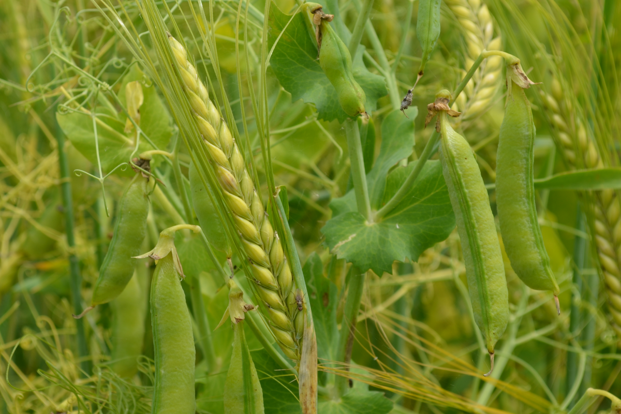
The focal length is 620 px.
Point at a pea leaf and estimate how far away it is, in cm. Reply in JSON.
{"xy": [399, 222], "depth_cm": 18.4}
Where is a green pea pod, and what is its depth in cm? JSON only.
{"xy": [475, 232], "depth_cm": 14.5}
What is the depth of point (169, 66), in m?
0.14
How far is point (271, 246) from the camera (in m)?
0.15
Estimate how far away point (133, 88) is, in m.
0.20
